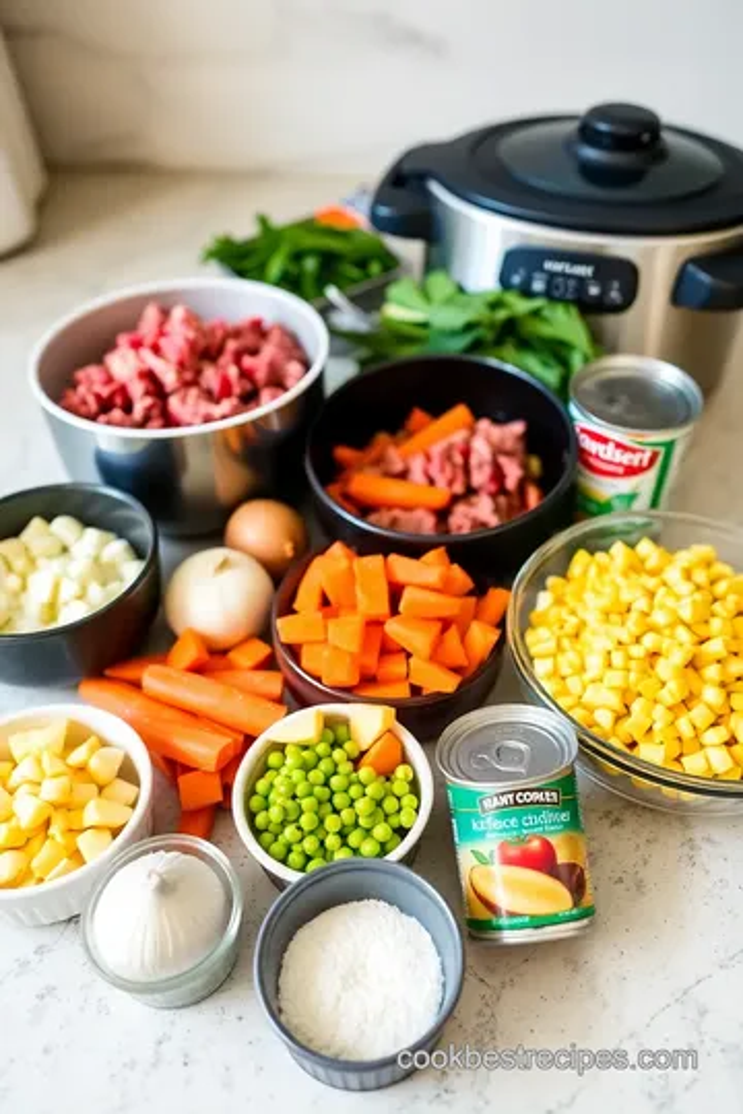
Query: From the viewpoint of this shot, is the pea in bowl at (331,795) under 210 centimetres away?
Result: Yep.
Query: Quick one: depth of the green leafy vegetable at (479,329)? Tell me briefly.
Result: 110 centimetres.
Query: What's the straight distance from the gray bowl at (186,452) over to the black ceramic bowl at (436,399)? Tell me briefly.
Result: Roughly 20 centimetres.
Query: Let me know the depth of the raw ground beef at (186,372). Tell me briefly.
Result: The depth is 107 centimetres.
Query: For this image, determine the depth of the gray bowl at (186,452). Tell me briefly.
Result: 102 centimetres or so.
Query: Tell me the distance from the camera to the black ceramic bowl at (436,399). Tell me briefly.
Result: It's 112 centimetres away.
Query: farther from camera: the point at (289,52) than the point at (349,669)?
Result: Yep.
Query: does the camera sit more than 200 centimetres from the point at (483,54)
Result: Nope.
